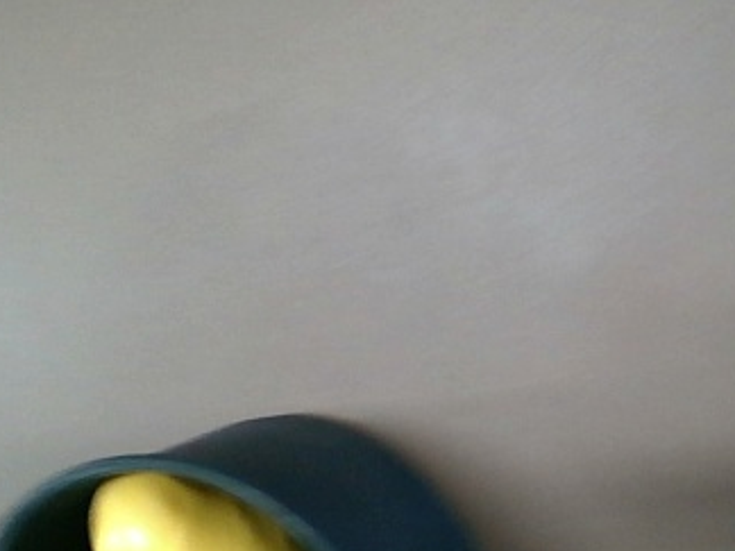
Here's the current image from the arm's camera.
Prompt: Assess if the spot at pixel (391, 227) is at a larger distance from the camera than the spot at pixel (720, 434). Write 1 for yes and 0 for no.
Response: 1

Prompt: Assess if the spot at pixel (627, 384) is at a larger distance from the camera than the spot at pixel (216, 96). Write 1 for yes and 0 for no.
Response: 0

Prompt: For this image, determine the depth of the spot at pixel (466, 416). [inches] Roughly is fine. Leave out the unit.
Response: 12

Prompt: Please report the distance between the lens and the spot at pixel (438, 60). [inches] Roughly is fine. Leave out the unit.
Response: 12

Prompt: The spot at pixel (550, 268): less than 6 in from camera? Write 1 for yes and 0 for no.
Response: 0

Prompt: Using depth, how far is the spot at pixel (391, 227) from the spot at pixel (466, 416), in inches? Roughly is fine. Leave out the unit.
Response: 3

